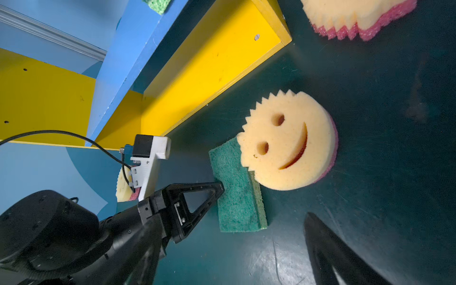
1. Turn this picture through a full turn: is the blue board near x=143, y=28 then on the right or left of it?
(a) right (b) left
b
2. Scanning the image from right to left, would you reach the toothed smiley sponge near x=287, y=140 before or after the gripper?
(a) after (b) before
b
